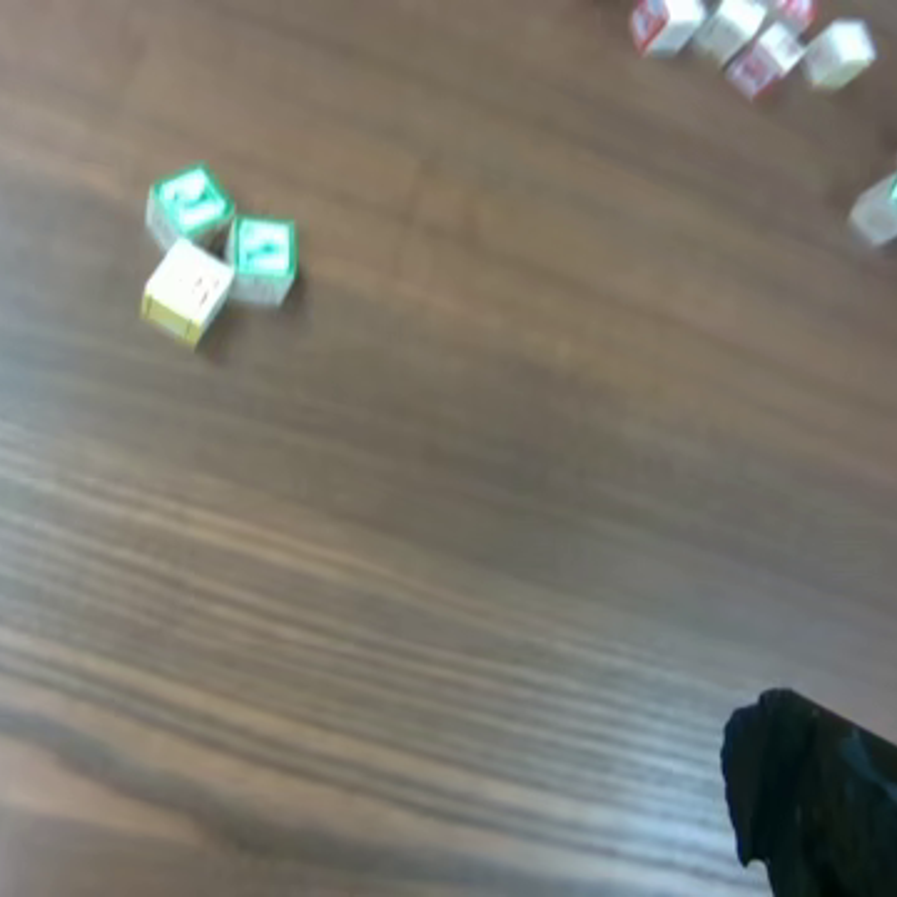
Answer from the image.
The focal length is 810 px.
Query: Would a robot that believes the green-faced cube at (262, 247) is further left than the tree cube at (656, 36) in this view be mistaken?
Result: No.
Query: If I want to set a napkin beside the green-faced cube at (262, 247) on the side away from the tree cube at (656, 36), which side of the green-faced cube at (262, 247) is that in the image, right or left?
Result: Left.
